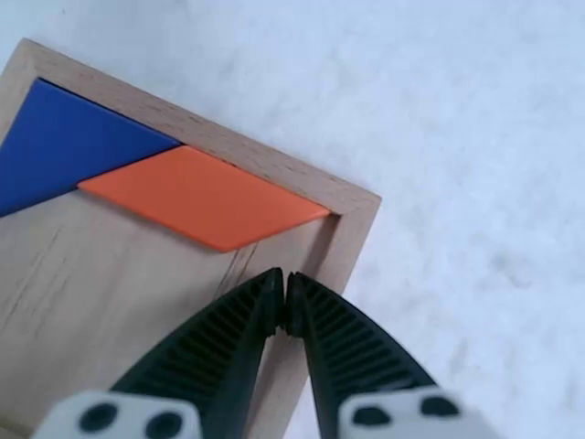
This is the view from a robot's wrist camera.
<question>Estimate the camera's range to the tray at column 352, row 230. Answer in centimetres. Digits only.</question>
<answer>12.5</answer>
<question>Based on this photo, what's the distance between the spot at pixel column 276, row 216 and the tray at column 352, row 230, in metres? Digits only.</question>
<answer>0.023</answer>
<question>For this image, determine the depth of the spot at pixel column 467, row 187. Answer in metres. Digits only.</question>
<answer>0.134</answer>
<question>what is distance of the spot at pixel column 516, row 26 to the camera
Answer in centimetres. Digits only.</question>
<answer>13.9</answer>
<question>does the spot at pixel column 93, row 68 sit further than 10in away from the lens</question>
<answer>no</answer>
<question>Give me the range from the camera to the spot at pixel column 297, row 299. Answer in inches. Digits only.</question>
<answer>4.4</answer>
